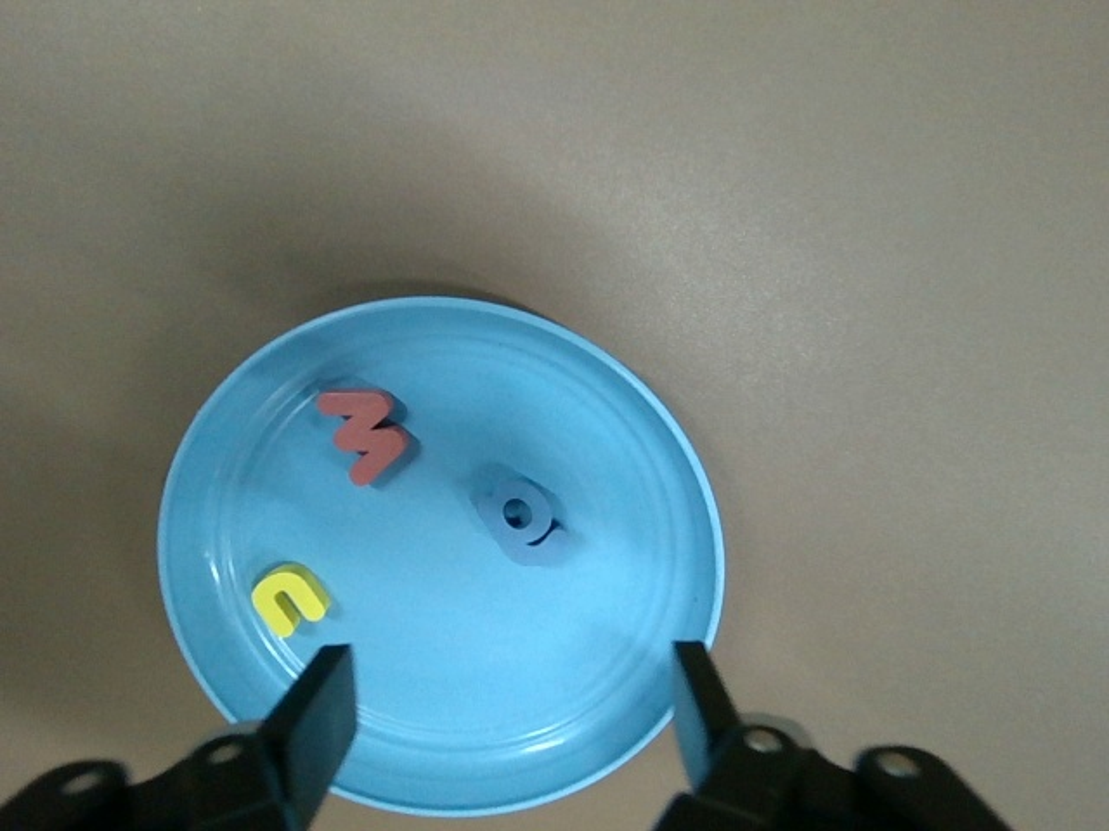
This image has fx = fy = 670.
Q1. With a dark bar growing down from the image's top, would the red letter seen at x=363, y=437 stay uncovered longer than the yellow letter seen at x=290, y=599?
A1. No.

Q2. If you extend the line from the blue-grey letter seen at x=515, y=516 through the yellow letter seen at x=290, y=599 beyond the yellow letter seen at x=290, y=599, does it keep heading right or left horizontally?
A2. Left.

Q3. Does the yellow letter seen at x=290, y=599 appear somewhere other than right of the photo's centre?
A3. Yes.

